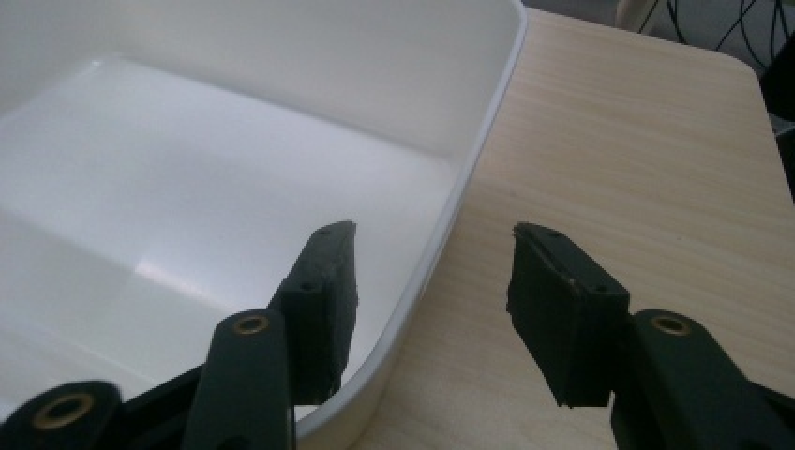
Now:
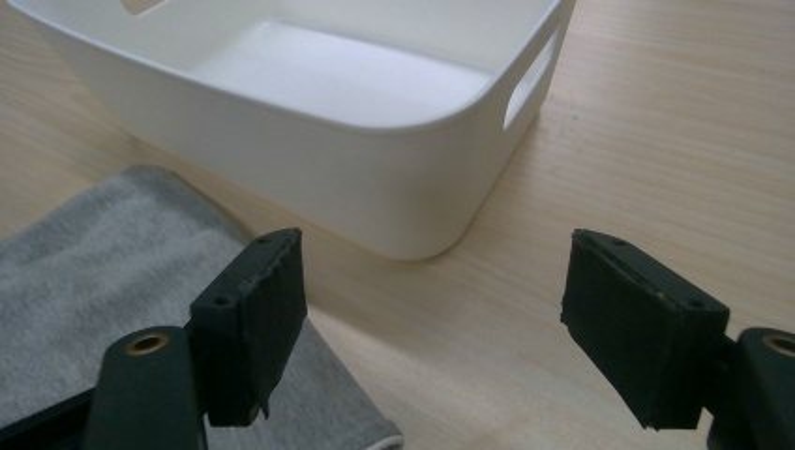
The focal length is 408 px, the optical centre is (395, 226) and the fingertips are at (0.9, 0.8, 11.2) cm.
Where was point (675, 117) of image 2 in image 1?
[617, 191]
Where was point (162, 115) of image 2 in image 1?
out of view
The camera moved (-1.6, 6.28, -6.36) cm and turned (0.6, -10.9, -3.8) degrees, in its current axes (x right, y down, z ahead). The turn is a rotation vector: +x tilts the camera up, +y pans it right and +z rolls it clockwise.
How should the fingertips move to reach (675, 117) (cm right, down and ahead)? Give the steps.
In image 1: (617, 191)
Lens distortion: small
With the camera's turn undone = (617, 191) rotated by (-0.6, 10.9, 3.8) degrees = (733, 210)
Disparity in y = 210 − 117 = 93 px
Pixels from centre = 210 − 226 = -16 px
Depth = (focal length × move down − pixels from centre × move ahead) / disparity = (408 × 6.28 − (-16) × (-6.36)) / 93 = (2562.24 − 101.76) / 93 = 2460.48 / 93 = 26.5 cm
Right of the camera ≈ 18.4 cm
Down from the camera ≈ -7.2 cm
Offset = (right, down, depth) − fingertips = (18.4, -7.2, 26.5) − (0.9, 0.8, 11.2) = (17.5, -8.0, 15.3) cm
Is that point where the fingertips would close? no
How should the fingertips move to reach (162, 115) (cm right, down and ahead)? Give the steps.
In image 1: out of view, so can't triangulate
Depth ≈ 20.3 cm
Right of the camera = (x − centre x) × depth / focal length = (162 − 395) × 20.3 / 408 = -11.6 cm
Down from the camera = (y − centre y) × depth / focal length = (115 − 226) × 20.3 / 408 = -5.5 cm
Offset = (right, down, depth) − fingertips = (-11.6, -5.5, 20.3) − (0.9, 0.8, 11.2) = (-12.5, -6.3, 9.1) cm
Is that point where the fingertips would close? no
